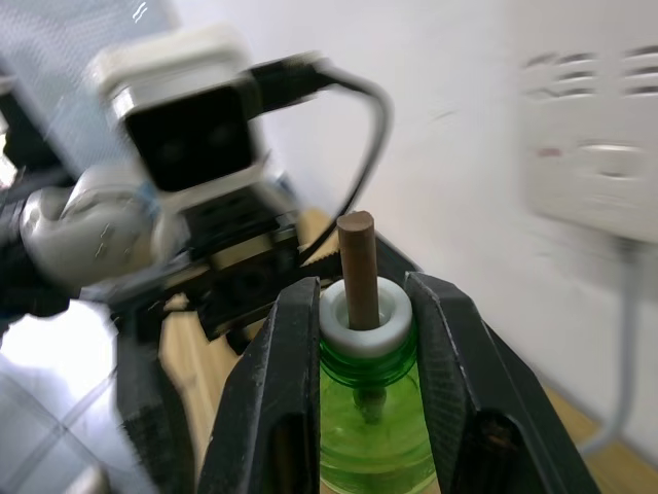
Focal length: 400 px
measured depth of the spot at pixel (x=489, y=114) (cm): 24
true distance the spot at pixel (x=377, y=316) to the spot at pixel (x=262, y=377) (cm): 3
nearer to lens (the spot at pixel (x=545, y=126) / the spot at pixel (x=377, y=316)): spot at pixel (x=377, y=316)
viewer distance to the spot at pixel (x=262, y=377) (cm): 7
deeper object, the spot at pixel (x=626, y=71) vs the spot at pixel (x=533, y=40): spot at pixel (x=533, y=40)
the spot at pixel (x=207, y=241) depth value (cm): 15
